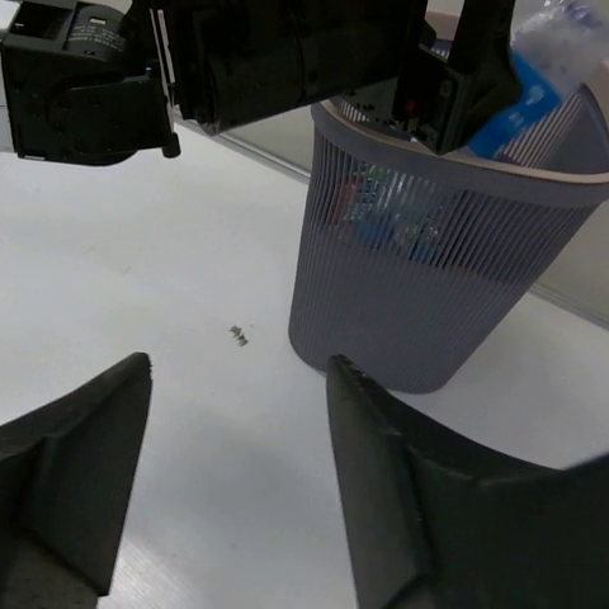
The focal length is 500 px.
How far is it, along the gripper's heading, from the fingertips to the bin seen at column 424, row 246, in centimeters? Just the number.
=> 19.2
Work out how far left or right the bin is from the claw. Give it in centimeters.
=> 13.1 to the right
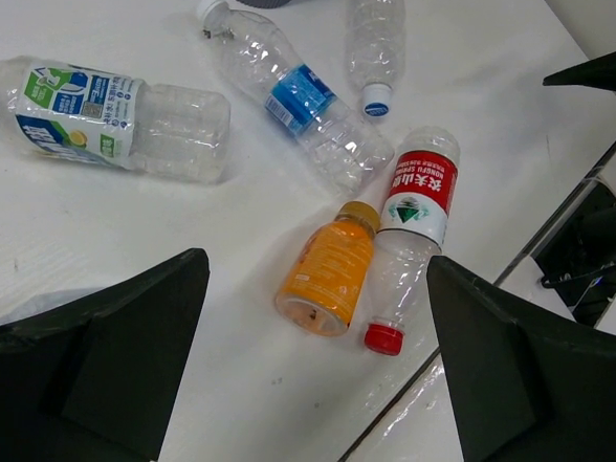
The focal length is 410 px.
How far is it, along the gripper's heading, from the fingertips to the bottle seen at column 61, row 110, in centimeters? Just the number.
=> 14.5
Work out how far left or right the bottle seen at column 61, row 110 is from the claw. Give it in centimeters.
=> 17.8 to the left
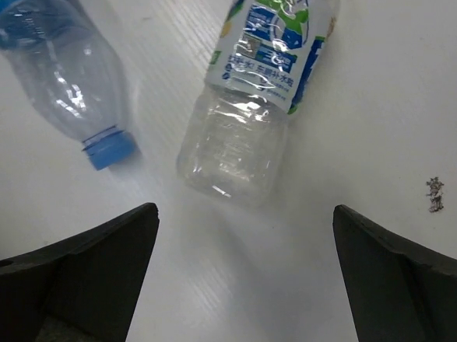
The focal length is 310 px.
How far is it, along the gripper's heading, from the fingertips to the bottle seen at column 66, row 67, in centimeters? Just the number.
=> 12.0
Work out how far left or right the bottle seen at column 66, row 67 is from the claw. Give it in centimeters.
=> 13.5 to the left
